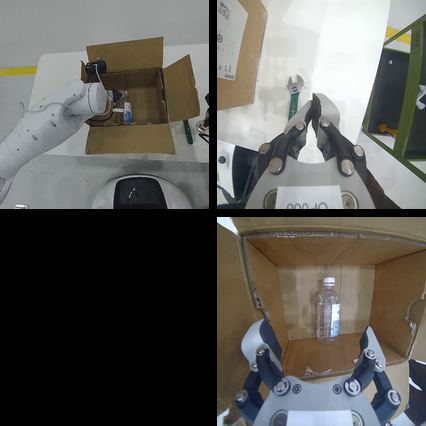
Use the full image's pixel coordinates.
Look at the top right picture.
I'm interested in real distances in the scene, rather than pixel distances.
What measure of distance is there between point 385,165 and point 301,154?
45.74 inches

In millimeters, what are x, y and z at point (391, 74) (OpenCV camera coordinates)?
(542, -236, 752)

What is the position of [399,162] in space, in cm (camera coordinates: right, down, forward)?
(83.1, 62.1, 102.2)

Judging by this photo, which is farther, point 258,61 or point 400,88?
point 400,88

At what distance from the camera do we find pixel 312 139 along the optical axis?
0.837 ft

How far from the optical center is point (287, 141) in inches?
2.84

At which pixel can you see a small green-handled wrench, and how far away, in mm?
(294, 93), 231 mm

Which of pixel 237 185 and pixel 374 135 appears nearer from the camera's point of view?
pixel 237 185

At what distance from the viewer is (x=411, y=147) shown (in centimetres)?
49.3

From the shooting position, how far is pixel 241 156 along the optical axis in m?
0.56

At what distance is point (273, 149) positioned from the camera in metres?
0.07

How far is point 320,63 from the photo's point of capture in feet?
0.76

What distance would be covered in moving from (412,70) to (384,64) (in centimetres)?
34.5

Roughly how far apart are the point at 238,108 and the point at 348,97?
296 millimetres

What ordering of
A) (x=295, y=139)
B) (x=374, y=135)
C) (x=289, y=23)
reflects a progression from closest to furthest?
(x=295, y=139) → (x=289, y=23) → (x=374, y=135)

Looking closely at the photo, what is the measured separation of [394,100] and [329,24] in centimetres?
80.1

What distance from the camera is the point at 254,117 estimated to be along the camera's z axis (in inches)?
9.44

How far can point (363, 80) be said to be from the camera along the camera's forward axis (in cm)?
24.4
